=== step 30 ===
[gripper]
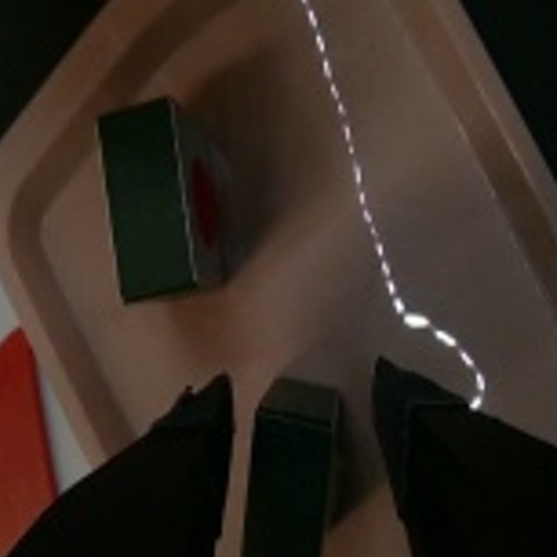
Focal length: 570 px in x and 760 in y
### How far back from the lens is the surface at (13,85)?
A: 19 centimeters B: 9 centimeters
A

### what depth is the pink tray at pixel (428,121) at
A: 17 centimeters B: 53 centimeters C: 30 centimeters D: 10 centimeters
A

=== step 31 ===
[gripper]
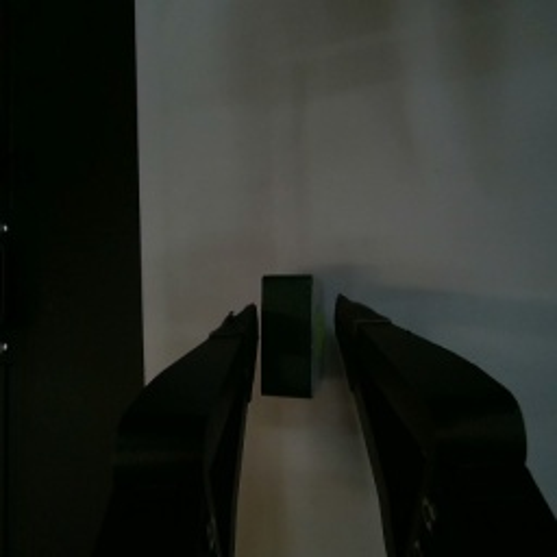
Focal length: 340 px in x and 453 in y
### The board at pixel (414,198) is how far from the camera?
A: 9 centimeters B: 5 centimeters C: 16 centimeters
C

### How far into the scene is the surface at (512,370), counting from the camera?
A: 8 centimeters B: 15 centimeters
B

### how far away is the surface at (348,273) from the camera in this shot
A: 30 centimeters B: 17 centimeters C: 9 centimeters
B

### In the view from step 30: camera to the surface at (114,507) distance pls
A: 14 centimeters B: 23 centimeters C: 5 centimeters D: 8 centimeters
D

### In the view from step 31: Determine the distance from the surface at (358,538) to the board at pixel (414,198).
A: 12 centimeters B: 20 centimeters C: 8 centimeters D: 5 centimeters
A

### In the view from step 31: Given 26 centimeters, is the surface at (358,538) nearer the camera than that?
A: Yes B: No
A

